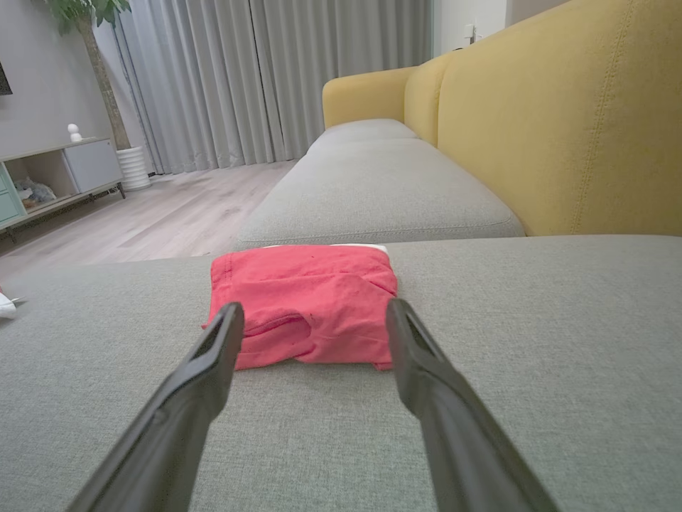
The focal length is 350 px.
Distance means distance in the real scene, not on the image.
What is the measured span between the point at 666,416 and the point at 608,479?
0.208 feet

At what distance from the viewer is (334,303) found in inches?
9.50

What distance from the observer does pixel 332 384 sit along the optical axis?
0.782 feet

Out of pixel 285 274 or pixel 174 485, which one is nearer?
pixel 174 485

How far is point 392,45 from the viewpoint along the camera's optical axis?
3423 mm

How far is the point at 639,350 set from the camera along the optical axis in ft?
0.830

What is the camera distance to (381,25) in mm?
3367

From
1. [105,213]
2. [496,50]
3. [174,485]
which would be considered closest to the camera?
[174,485]

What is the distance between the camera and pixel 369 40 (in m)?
3.410

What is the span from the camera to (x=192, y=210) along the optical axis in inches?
90.55

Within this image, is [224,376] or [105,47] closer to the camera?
[224,376]

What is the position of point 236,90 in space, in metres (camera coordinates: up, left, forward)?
(1.670, 1.065, 3.601)

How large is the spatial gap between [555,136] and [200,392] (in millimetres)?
690

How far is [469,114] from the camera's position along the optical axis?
108.6cm

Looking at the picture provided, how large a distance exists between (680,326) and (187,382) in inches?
13.94

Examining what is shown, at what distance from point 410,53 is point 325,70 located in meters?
0.799

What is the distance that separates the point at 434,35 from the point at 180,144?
270.2 centimetres

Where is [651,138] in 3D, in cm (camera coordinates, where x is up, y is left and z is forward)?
(16.0, -42.4, 51.5)

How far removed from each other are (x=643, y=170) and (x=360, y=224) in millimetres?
420

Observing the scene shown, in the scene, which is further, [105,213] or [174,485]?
[105,213]

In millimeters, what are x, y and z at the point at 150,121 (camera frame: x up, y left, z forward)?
(1454, 2058, 3735)

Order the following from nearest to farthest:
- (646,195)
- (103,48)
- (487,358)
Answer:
(487,358)
(646,195)
(103,48)

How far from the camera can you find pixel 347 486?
179mm
